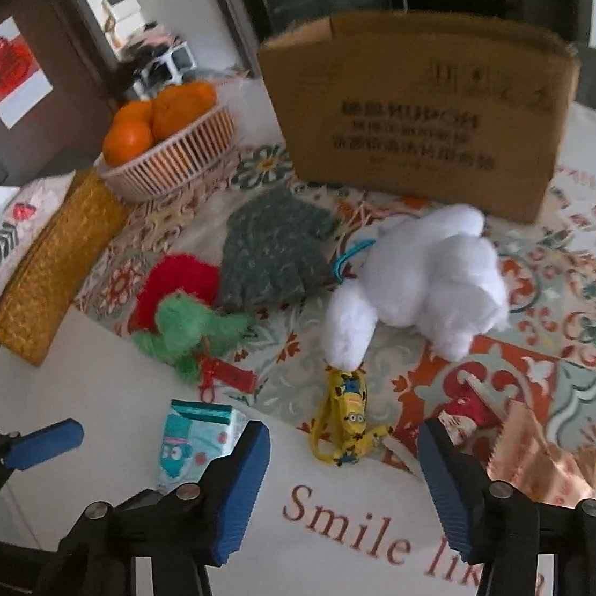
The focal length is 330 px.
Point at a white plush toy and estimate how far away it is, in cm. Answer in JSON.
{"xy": [431, 275], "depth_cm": 17.8}
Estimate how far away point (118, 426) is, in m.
0.232
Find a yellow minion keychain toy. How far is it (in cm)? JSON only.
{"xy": [344, 406], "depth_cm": 18.0}
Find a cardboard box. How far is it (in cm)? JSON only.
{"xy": [437, 105], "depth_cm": 17.8}
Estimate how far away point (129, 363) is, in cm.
25.7
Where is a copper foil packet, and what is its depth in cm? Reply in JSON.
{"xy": [547, 473], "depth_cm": 13.6}
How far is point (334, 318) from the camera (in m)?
0.185
